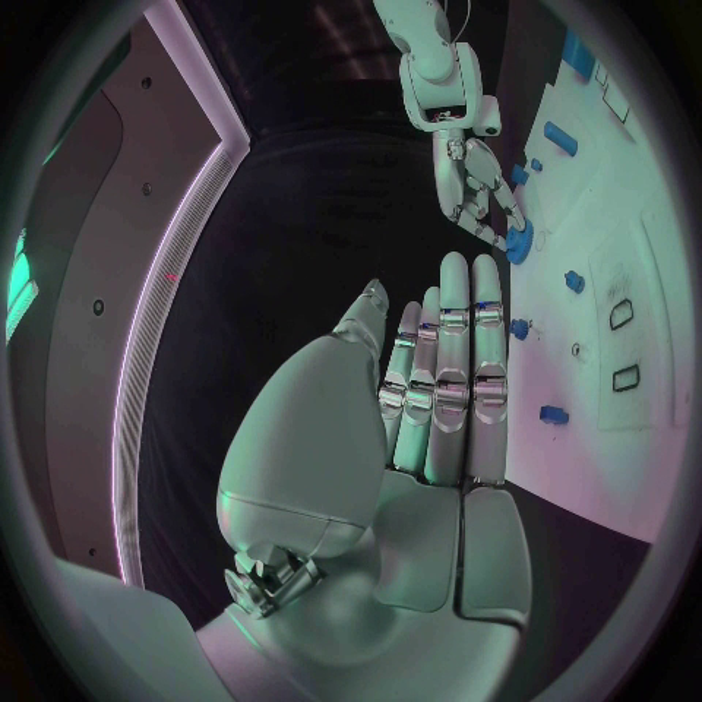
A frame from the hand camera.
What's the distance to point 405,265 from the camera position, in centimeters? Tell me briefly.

Along the camera's viewing axis, point 405,265 is 64.1 cm out.

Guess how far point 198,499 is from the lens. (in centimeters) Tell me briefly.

The camera is separated from point 198,499 by 67.8 cm.

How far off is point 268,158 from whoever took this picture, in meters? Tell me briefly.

Point 268,158 sits 1.031 m from the camera.

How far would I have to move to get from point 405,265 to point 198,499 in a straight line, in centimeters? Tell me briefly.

The distance separating point 405,265 and point 198,499 is roughly 122.3 cm.

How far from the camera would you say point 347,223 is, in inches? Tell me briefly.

Point 347,223 is at a depth of 28.8 in.

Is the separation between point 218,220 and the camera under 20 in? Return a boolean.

false

